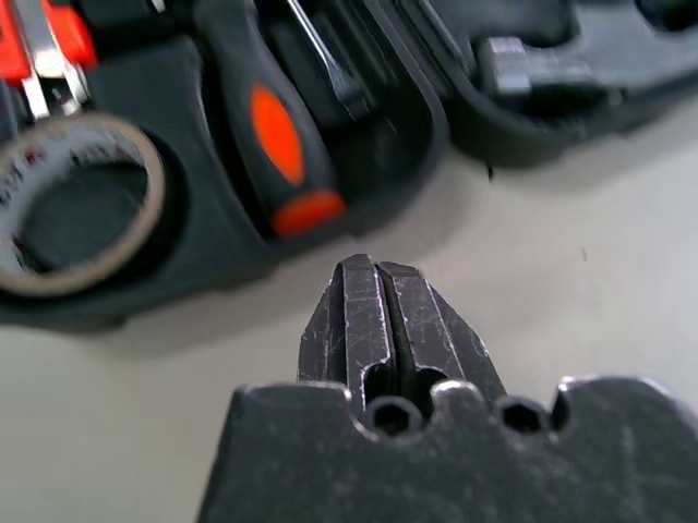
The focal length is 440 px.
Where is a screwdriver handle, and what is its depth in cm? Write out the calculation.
Pixel: (278, 143)
Opposite edges: (230, 126), (299, 97)
Size in the image = √((299 − 230)² + (126 − 97)²) = 75 px
Real size ≈ 2.3 cm
Depth = focal length × real size ÷ size in the image = 440 × 2.3 ÷ 75 = 13.5 cm
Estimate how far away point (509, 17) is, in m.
0.147
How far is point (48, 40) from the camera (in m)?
0.140
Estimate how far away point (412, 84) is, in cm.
12.8
